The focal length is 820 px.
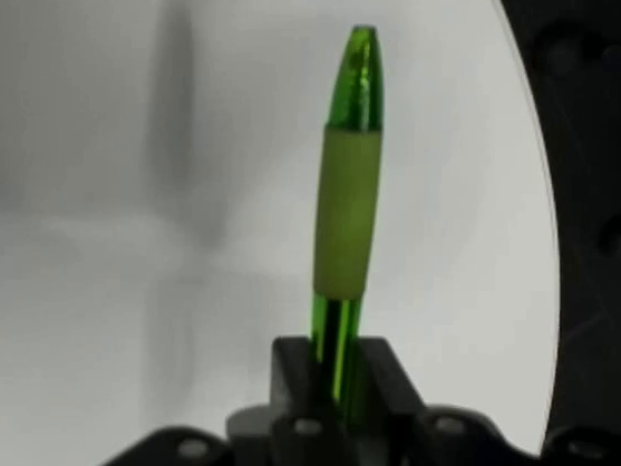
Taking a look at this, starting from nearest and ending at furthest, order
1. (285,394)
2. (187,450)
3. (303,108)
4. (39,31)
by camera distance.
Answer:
1. (187,450)
2. (285,394)
3. (39,31)
4. (303,108)

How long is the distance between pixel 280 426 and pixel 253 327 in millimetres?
109

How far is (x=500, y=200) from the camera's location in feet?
0.802

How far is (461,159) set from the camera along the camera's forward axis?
0.768 feet

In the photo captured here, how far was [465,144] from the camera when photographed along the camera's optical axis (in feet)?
0.763

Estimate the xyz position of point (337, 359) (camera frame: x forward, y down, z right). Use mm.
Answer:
(163, 25, 5)

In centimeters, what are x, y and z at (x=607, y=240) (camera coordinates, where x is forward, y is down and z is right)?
(123.8, 1.4, 41.0)

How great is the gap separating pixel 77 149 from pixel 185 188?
3.0cm

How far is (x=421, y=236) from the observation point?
9.45 inches

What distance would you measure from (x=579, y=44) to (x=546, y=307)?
0.879m

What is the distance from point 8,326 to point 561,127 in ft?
3.378

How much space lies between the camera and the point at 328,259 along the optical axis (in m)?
0.161

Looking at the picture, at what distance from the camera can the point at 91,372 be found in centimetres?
22.2

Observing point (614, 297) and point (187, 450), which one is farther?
point (614, 297)

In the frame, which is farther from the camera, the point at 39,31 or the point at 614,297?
the point at 614,297

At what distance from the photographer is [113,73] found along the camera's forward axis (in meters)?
0.191

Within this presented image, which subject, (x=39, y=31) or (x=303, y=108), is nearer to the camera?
(x=39, y=31)

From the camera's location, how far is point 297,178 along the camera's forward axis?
0.220 meters

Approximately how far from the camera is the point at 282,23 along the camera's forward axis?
202 mm

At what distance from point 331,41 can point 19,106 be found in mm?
77

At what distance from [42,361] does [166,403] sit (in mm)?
40

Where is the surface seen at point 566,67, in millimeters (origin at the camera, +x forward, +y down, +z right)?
(1080, -198, 305)

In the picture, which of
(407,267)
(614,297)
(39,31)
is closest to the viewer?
(39,31)
